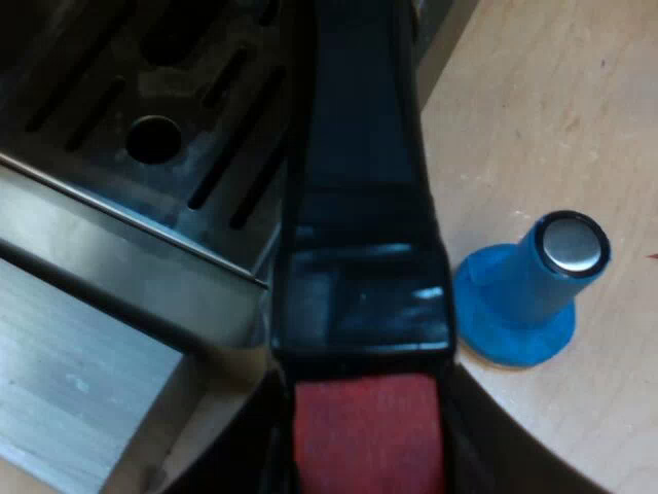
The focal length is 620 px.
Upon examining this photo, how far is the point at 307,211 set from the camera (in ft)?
0.298

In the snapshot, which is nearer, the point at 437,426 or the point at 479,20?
the point at 437,426

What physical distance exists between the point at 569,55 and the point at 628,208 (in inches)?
3.39

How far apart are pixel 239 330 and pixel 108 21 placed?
12.8 cm

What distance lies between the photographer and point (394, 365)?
0.272ft

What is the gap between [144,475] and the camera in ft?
0.700

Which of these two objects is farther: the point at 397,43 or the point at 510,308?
the point at 510,308

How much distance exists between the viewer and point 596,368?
25.2 centimetres

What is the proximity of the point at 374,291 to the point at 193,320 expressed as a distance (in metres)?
0.122

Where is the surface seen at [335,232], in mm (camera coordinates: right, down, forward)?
(0, -4, 89)

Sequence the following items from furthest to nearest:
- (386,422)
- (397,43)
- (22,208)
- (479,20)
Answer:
(479,20) > (22,208) > (397,43) > (386,422)

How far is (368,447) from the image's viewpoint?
0.080m

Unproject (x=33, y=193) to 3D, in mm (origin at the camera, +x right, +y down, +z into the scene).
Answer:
(-100, -22, 206)

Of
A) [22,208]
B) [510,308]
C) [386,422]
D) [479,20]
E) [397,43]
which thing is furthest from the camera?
[479,20]

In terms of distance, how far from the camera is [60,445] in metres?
0.182

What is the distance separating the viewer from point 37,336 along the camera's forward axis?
19.3 cm

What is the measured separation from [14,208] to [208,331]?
0.251ft

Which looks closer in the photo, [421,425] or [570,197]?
[421,425]

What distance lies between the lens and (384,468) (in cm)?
7.9

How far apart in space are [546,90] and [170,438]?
9.09 inches

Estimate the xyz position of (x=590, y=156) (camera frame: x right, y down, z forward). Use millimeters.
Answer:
(117, -49, 290)

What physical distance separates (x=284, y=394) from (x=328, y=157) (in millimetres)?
38

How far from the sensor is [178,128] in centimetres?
21.7
